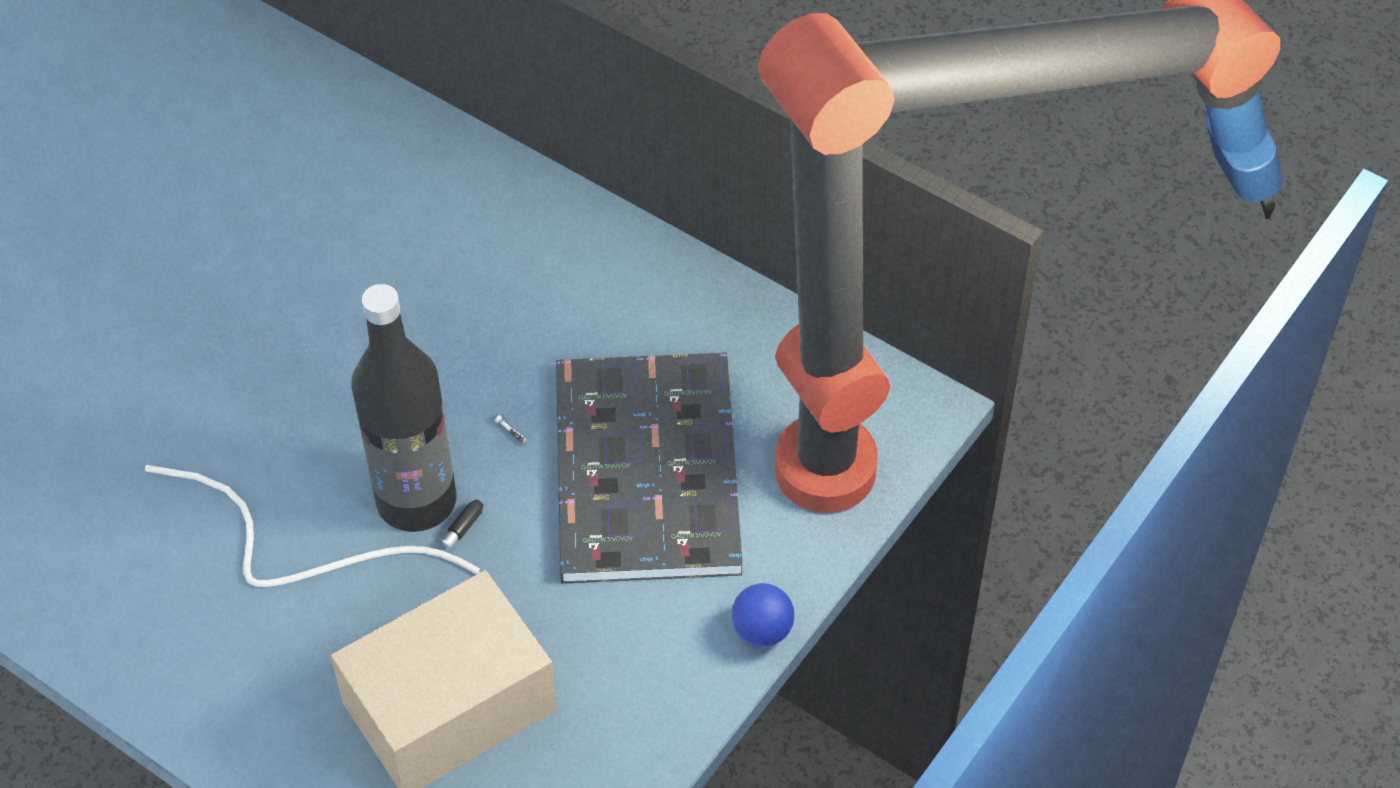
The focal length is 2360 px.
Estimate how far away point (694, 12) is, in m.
3.75
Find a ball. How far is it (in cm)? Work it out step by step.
Location: (762, 615)
Opposite edges: (731, 615), (794, 615)
Apparent span = 794 - 731 = 63 px
True span ~ 5.6 cm
Depth = focal length * true span / apparent span = 2360 * 5.6 / 63 = 209.8 cm
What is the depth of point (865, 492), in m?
2.20
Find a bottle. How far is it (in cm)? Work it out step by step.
Location: (402, 421)
Opposite edges: (357, 414), (441, 400)
Apparent span = sqrt((441 - 357)**2 + (414 - 400)**2) = 85 px
True span ~ 7.4 cm
Depth = focal length * true span / apparent span = 2360 * 7.4 / 85 = 205.5 cm
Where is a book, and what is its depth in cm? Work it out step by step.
Location: (646, 469)
Opposite edges: (558, 471), (734, 463)
Apparent span = sqrt((734 - 558)**2 + (471 - 463)**2) = 176 px
True span ~ 16.5 cm
Depth = focal length * true span / apparent span = 2360 * 16.5 / 176 = 221.2 cm
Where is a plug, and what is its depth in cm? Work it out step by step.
Location: (463, 522)
Opposite edges: (444, 545), (480, 501)
Apparent span = sqrt((480 - 444)**2 + (545 - 501)**2) = 57 px
True span ~ 5.4 cm
Depth = focal length * true span / apparent span = 2360 * 5.4 / 57 = 223.6 cm
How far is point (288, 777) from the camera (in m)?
2.05
